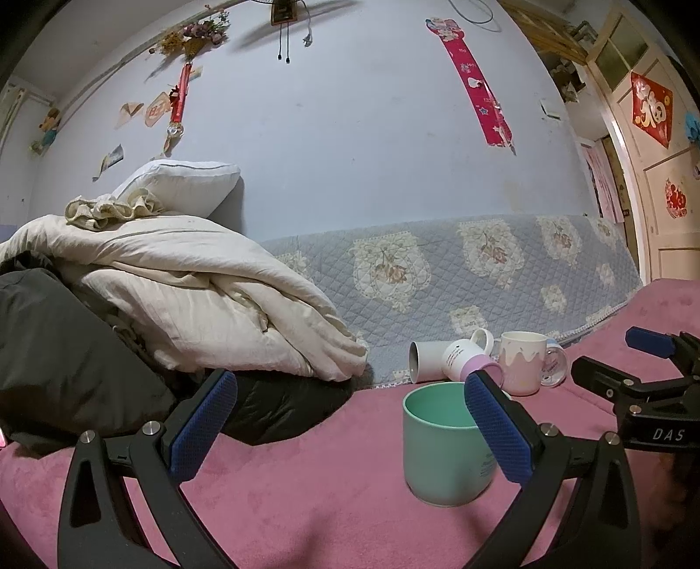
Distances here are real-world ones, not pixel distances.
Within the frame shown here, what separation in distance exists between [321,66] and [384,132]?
0.401 metres

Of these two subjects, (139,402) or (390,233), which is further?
(390,233)

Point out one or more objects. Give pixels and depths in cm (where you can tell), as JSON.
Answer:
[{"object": "dark jacket", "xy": [66, 363]}, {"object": "mint green cup", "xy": [446, 442], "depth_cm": 15.1}]

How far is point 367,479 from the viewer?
21.6 cm

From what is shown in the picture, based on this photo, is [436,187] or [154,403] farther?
[436,187]

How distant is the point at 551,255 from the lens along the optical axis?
2.078ft

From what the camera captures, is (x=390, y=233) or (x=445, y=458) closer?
(x=445, y=458)

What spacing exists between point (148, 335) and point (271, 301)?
20.3 centimetres

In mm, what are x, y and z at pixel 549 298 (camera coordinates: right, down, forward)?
(560, 18, 597)

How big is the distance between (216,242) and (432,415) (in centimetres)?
39.0

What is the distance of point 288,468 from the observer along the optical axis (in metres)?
0.241

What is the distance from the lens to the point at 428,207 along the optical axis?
0.740 m

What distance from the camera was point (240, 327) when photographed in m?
0.328

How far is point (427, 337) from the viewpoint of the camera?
602 millimetres

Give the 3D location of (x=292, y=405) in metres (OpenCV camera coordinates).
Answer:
(-0.075, 0.152, 0.337)

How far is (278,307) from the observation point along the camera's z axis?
39.0cm

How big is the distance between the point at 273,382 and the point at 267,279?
6.05 inches

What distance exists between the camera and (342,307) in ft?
2.123
